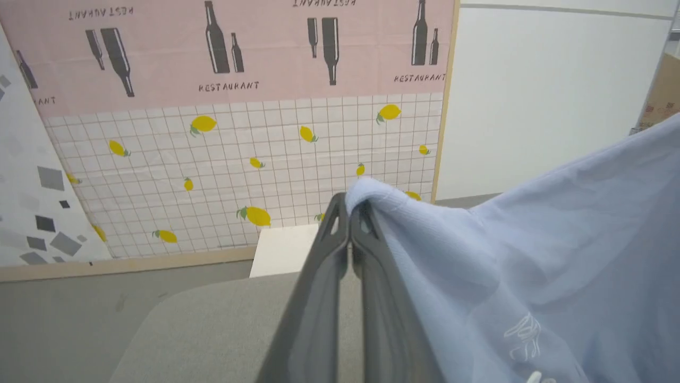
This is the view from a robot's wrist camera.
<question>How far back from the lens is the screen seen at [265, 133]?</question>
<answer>82.2 centimetres.</answer>
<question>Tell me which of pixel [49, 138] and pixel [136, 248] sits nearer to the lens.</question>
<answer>Pixel [49, 138].</answer>
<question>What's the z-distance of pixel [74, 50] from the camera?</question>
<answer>65.0 centimetres.</answer>
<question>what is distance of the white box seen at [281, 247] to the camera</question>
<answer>89.2 centimetres.</answer>
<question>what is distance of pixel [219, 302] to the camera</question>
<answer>44.2 centimetres.</answer>
